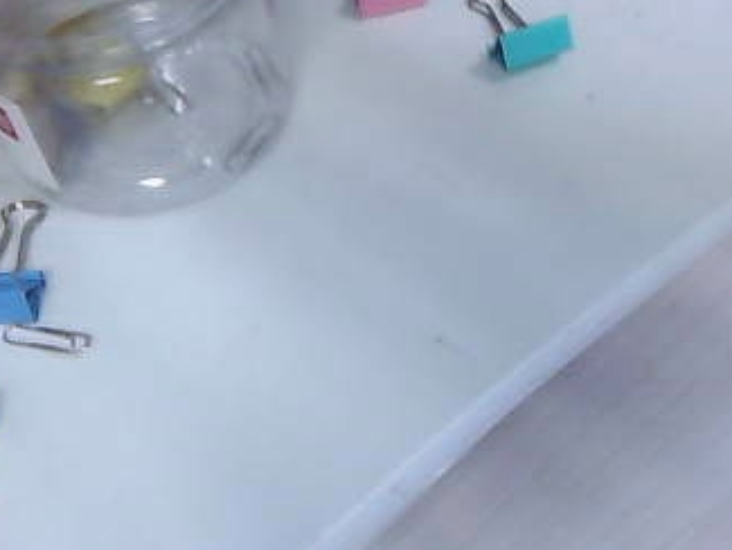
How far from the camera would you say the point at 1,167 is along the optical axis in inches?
13.93

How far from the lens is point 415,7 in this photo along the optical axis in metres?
0.39

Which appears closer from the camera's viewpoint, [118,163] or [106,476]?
[106,476]

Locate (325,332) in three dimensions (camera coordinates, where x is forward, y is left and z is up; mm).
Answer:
(300, 12, -17)

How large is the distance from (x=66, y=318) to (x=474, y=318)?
0.12 meters

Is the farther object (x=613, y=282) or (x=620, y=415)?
(x=620, y=415)

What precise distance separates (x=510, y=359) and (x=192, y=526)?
99mm

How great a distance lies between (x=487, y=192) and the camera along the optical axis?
0.33 metres

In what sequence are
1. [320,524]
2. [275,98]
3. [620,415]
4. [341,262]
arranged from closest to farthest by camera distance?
[320,524], [341,262], [620,415], [275,98]

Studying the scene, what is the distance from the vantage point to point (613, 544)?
0.31 m

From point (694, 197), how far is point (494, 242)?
65 mm

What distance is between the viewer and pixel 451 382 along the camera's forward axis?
0.939 feet

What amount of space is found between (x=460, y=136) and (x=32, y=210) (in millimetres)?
143

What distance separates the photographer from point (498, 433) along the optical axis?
339 mm

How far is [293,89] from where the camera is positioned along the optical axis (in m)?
0.37

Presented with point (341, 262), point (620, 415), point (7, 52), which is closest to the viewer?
point (7, 52)

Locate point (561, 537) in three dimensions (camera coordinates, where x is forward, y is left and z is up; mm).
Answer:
(315, -62, -82)

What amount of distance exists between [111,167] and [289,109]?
0.226ft

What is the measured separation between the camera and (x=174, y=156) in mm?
325

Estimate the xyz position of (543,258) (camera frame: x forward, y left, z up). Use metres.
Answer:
(0.310, -0.054, 0.005)

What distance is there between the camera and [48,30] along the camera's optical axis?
378mm

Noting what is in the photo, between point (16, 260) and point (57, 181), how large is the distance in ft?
0.09

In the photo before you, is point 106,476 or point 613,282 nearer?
point 106,476
